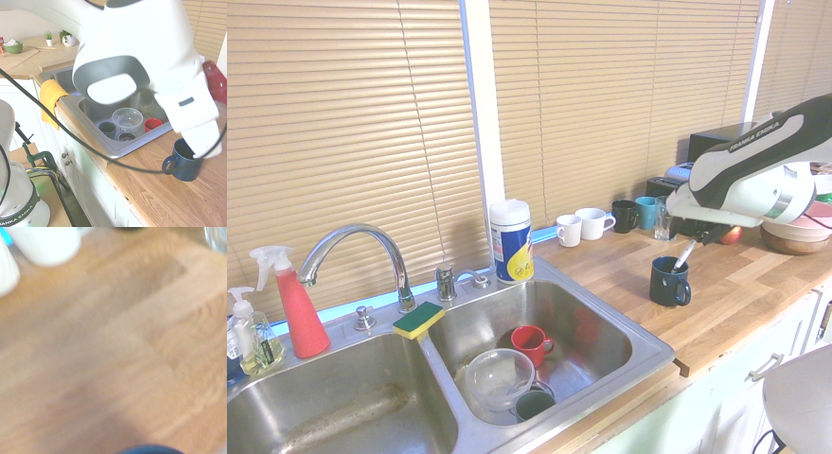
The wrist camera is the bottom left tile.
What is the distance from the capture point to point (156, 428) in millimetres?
312

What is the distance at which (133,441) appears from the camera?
1.021ft

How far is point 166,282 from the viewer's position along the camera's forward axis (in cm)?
40.0

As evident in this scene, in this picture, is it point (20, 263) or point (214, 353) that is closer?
point (214, 353)

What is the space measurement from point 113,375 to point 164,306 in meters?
0.10

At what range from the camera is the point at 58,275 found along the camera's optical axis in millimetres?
445

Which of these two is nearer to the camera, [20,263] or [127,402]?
[127,402]

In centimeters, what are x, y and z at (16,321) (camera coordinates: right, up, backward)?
(-11.6, 2.2, -41.8)

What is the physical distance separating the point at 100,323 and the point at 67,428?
4.77 inches

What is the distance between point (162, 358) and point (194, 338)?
3.9 cm

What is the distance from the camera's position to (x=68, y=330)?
39.4cm

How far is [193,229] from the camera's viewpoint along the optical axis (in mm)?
434

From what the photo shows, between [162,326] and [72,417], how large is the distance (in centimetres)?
13.2

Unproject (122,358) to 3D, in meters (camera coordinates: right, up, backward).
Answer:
(0.009, -0.019, -0.359)

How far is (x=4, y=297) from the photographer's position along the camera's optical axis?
44.5cm

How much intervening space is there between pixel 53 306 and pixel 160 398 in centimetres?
17.7

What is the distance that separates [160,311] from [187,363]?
0.234 ft

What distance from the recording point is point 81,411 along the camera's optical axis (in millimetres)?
337

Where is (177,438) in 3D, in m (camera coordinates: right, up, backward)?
(0.056, -0.085, -0.304)

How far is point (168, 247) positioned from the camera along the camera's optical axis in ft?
1.41
